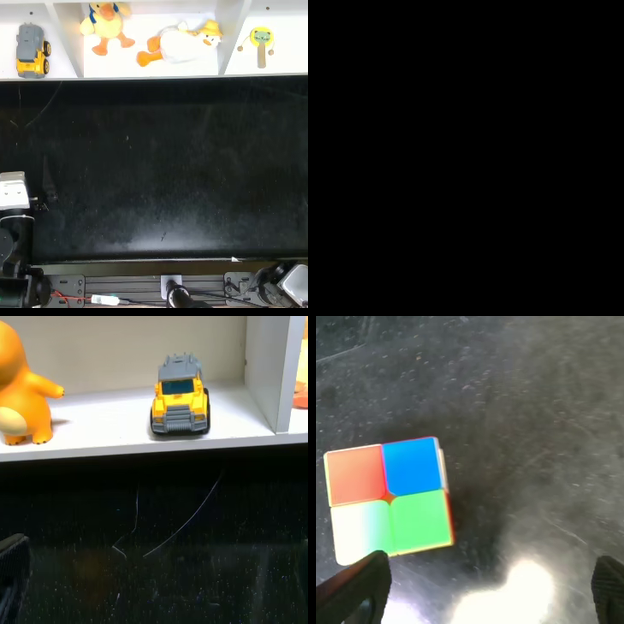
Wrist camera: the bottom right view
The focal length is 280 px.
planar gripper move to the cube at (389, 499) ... Left 47 mm, up 4 mm
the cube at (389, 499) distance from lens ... 126 mm
